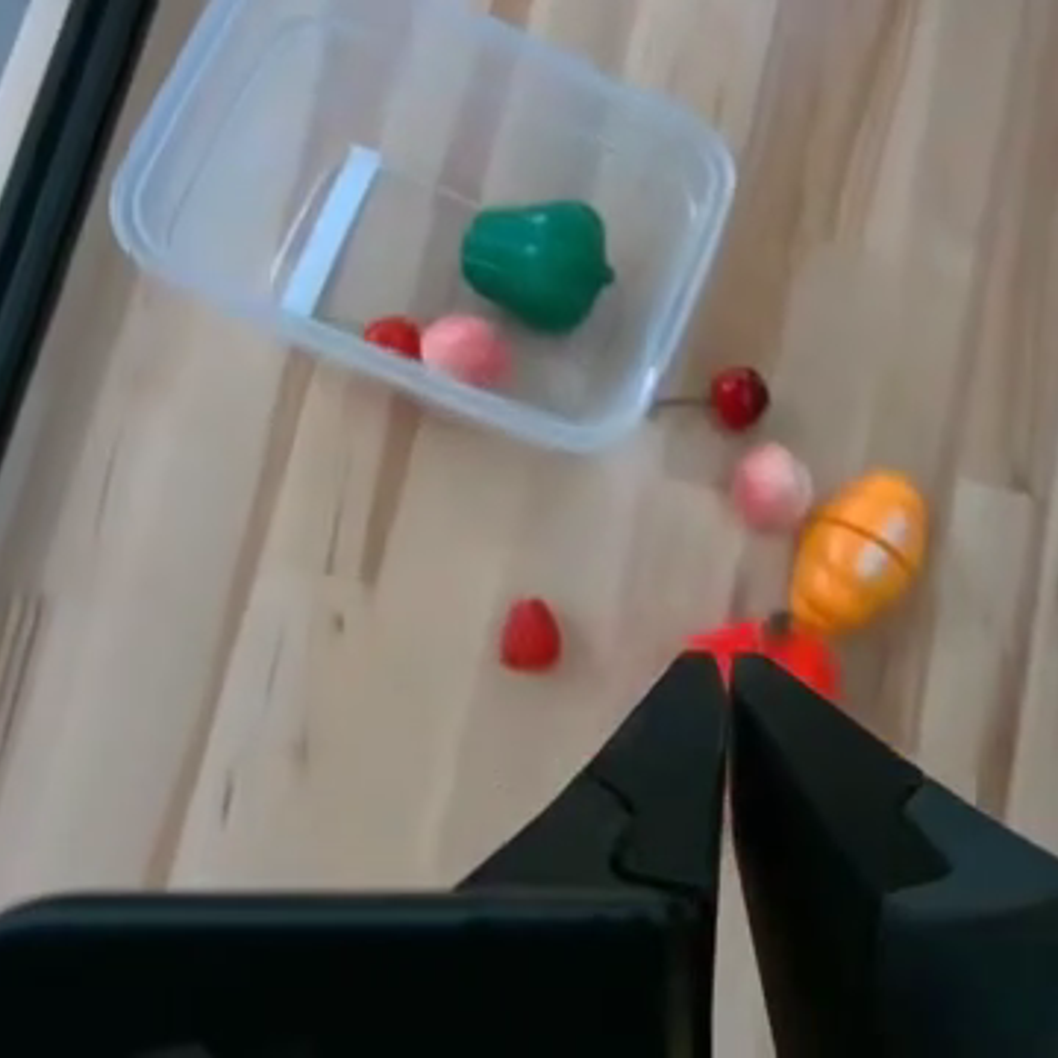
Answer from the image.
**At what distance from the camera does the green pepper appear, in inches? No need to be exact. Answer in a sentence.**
That's 14in.

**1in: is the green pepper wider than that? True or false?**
True.

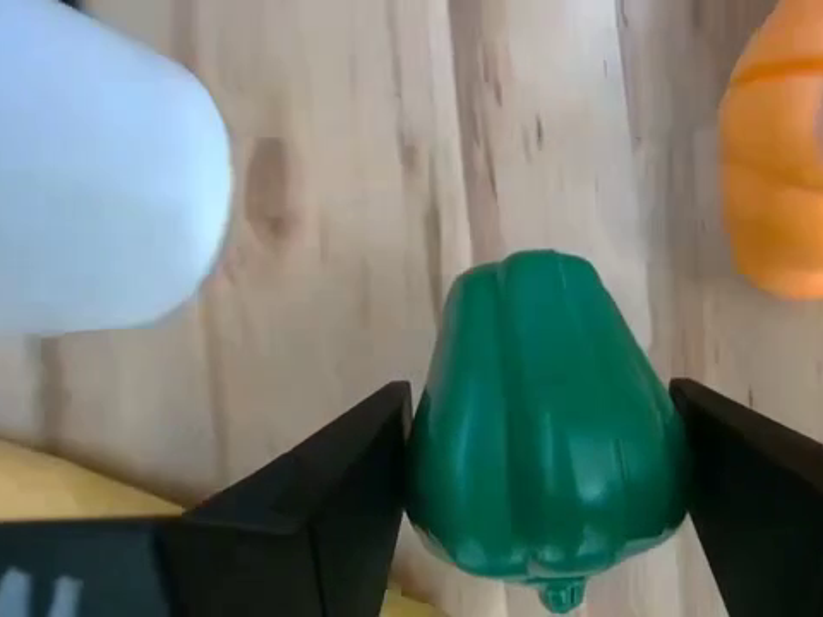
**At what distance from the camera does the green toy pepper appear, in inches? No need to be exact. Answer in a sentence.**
That's 3in.

